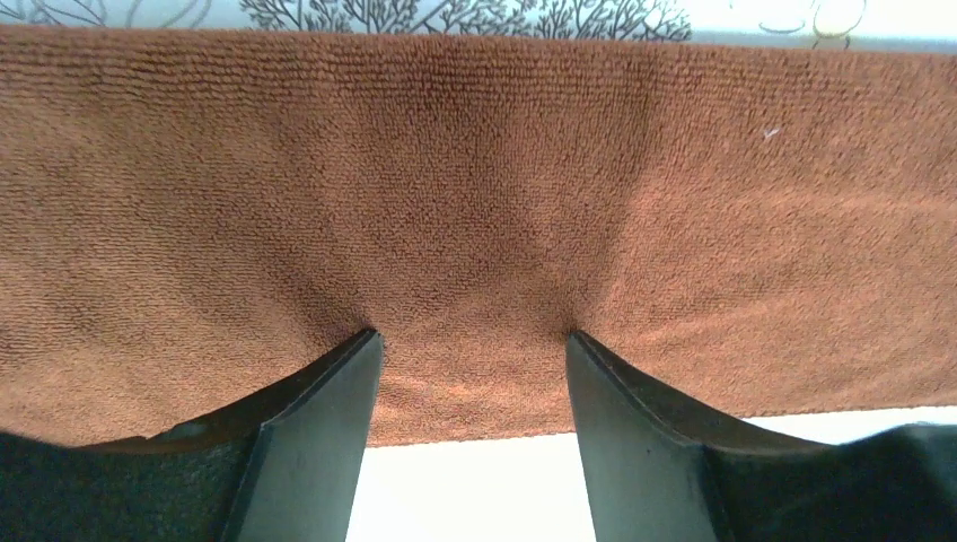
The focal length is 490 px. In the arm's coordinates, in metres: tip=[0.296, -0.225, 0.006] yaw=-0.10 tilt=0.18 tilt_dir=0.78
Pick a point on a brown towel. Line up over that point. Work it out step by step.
Brown towel: pixel (277, 191)
Where the gripper would land: (472, 339)
Gap right in the picture ~ -0.043 m
Gap up in the picture ~ 0.056 m
Picture right, in the arm's axes = (cos(yaw), sin(yaw)) = (cos(-0.10), sin(-0.10)) = (0.995, -0.100)
Picture up, in the arm's axes = (-sin(yaw), cos(yaw)) = (0.100, 0.995)
Move = gap right * picture right + gap up * picture up = -0.043 * (0.995, -0.100) + 0.056 * (0.100, 0.995) = (-0.037, 0.060) m
New position = tip + move = (0.296, -0.225) + (-0.037, 0.060) = (0.259, -0.165) m
Length of the move = sqrt((-0.037)**2 + 0.060**2) = 0.070 m
Lined up already (within 0.02 m)? 0.070 >= 0.02, so no
